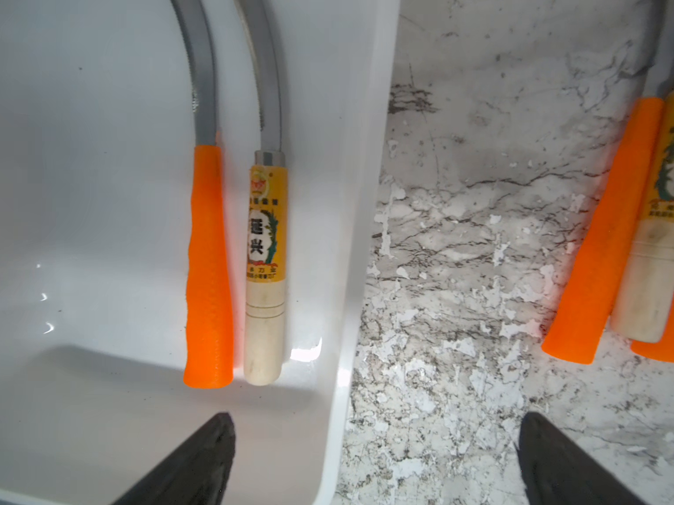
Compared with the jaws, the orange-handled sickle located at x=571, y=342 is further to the right in the image.
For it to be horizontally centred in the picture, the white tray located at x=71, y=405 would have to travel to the right.
